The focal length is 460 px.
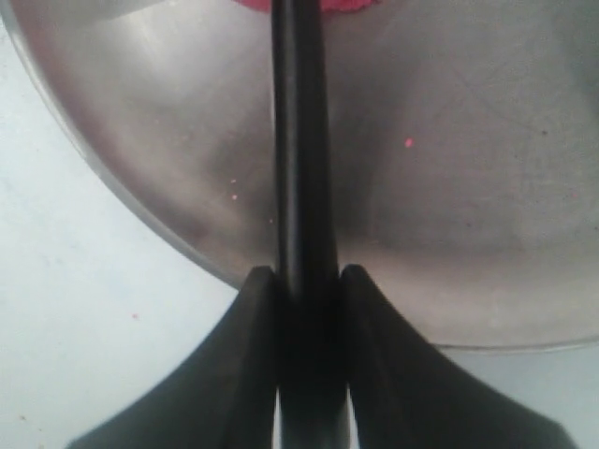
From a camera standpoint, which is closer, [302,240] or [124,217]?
[302,240]

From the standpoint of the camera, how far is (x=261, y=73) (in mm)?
132

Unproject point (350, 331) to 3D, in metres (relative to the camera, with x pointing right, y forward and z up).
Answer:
(0.010, 0.088, -0.024)

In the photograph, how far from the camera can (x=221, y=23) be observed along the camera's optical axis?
0.130m

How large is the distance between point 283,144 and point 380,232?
0.043 m

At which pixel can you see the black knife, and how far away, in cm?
(301, 158), 11.0 cm

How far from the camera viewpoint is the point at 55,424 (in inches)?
6.46

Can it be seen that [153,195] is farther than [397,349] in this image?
Yes

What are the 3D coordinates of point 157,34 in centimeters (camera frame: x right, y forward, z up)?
(-4.0, 13.1, 4.8)

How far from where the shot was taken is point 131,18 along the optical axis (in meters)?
0.130

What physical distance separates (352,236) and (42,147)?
10.1 cm

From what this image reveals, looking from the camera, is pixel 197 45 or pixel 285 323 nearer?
pixel 285 323

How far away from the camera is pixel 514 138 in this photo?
0.422 ft

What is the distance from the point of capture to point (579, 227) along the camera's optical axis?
0.128 meters

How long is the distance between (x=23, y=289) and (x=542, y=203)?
6.48 inches

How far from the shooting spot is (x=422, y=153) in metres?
0.132

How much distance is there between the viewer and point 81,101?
130 millimetres

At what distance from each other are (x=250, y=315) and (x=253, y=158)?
56 millimetres
